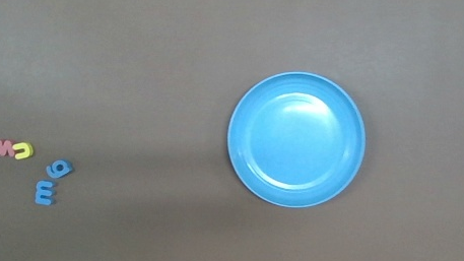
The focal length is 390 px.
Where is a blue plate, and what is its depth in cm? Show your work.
Pixel: (297, 140)
Edges: (227, 140), (365, 140)
Apparent size = 365 − 227 = 138 px
Physical size ≈ 19.8 cm
Distance from the camera = focal length × physical size ÷ apparent size = 390 × 19.8 ÷ 138 = 56.0 cm
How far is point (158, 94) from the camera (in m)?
0.585
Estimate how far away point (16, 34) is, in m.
0.578
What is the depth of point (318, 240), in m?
0.603
